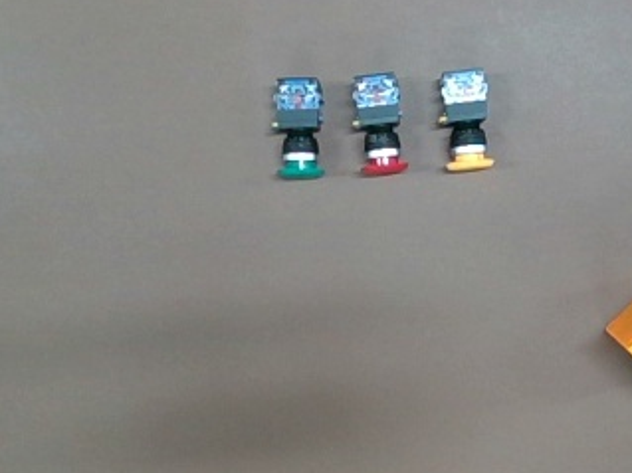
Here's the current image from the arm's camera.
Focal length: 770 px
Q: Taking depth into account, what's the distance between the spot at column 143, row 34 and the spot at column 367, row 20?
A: 18cm
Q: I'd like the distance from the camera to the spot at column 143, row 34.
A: 65cm
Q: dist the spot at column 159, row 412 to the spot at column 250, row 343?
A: 10cm
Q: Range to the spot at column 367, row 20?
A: 63cm
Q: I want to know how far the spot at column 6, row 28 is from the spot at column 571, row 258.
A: 51cm
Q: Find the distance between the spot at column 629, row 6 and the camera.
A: 60cm
